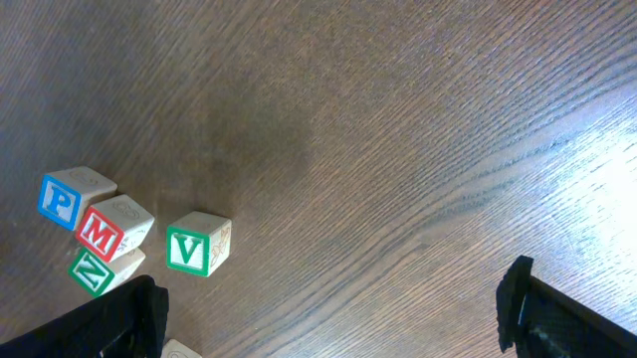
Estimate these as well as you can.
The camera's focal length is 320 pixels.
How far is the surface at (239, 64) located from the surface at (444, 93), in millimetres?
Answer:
123 mm
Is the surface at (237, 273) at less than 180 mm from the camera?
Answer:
No
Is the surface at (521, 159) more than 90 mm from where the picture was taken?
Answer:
Yes
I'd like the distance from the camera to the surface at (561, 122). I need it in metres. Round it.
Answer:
0.17 m
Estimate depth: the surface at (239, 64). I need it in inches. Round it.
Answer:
8 in
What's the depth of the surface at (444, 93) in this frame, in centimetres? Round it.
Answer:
18 cm
